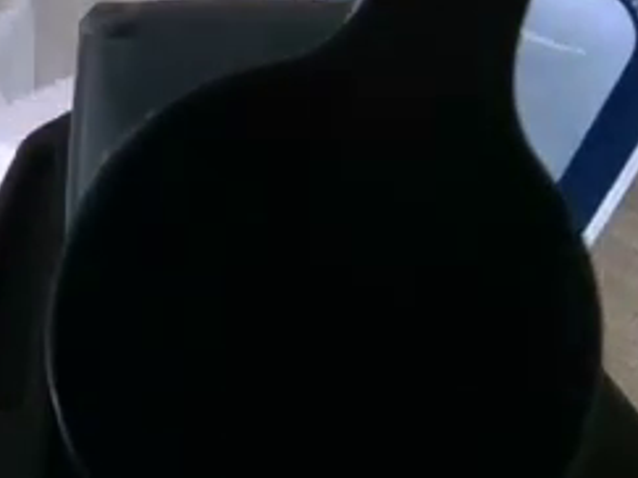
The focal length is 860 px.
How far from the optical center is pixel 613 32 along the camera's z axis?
256 millimetres

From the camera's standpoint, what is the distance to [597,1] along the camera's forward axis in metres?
0.26

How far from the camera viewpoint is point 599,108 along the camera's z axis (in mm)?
260

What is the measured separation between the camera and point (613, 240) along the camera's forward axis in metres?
0.29

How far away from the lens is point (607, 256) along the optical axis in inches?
11.34

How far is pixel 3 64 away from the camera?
32.4 centimetres
